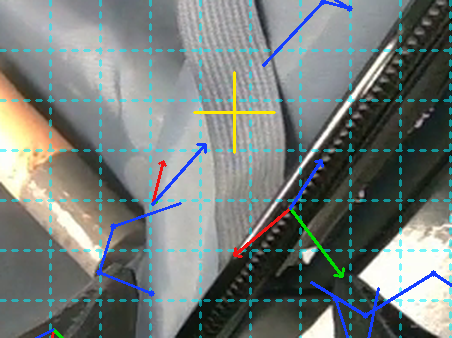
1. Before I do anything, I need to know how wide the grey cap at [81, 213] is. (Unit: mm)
Somewhere near 28 mm.
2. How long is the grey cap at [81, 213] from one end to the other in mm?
I'd put the grey cap at [81, 213] at 51 mm.
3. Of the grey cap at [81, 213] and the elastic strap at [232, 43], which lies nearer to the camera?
Looks like the elastic strap.
